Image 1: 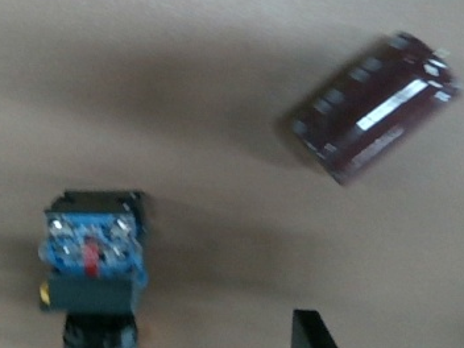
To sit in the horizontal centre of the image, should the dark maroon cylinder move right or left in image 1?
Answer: left
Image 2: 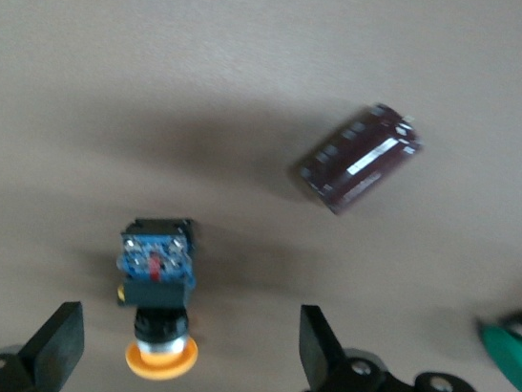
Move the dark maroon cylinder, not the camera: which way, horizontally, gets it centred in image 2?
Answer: left
